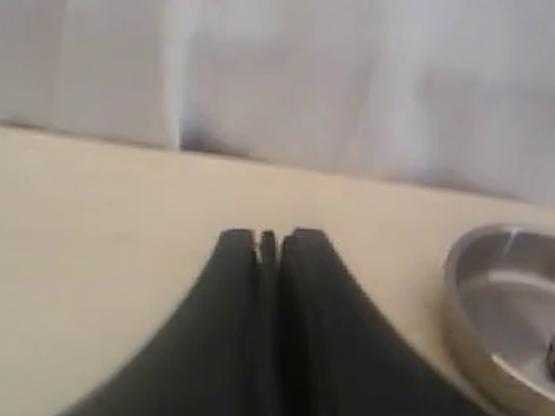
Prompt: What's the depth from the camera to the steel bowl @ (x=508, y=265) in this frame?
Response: I'd say 0.662 m.

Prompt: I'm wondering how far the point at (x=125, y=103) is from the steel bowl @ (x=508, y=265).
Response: Straight line: 0.338 m.

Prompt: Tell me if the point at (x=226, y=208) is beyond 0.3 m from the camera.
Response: Yep.

